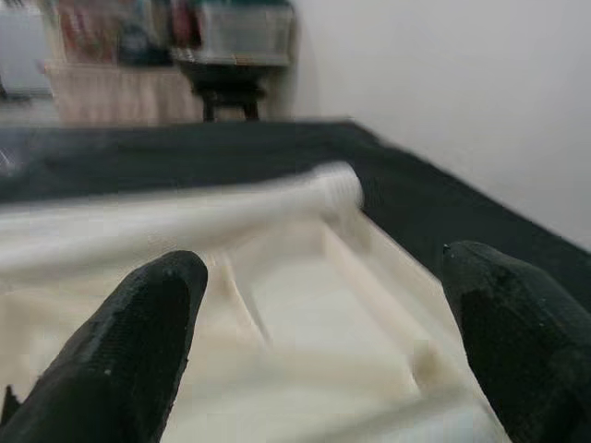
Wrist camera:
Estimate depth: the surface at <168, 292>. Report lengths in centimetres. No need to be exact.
8
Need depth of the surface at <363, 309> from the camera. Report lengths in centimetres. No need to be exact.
28
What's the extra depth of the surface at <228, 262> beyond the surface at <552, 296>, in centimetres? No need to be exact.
23
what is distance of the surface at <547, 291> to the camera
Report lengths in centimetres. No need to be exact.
7
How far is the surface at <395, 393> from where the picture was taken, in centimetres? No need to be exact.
21
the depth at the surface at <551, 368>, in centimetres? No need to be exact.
6
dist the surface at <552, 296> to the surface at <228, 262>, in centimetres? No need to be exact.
25
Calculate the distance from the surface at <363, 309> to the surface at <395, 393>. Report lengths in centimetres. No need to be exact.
7
